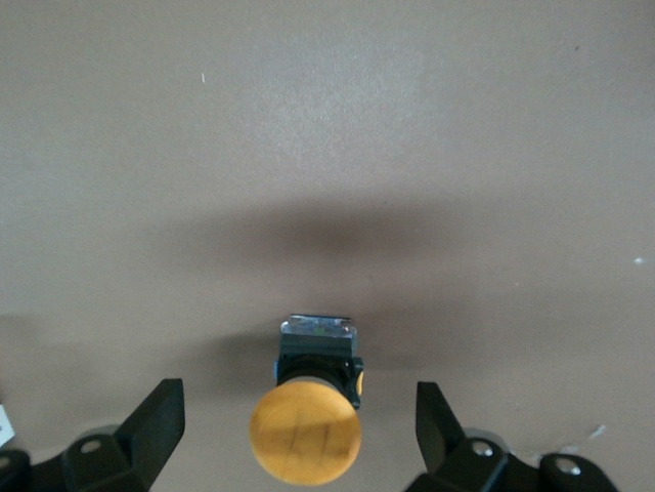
- Tell me how far into the scene the yellow button at (307, 431) sits, measured from the camera. I need it in centimetres. Digits only.
= 13.4
- In three-dimensional space, how far apart are point (522, 467) and the yellow button at (307, 431) (centimetres)? Digits only.
= 6.6
- I need the actual distance from point (463, 135) to point (629, 246), not the on-screen one. I need it in centimetres. Digits only.
= 10.0
- Camera-to-point (522, 467) range (centimetres)? Digits only.
= 10.4
- Of point (463, 135) and point (405, 462), which one is farther from the camera?
= point (405, 462)
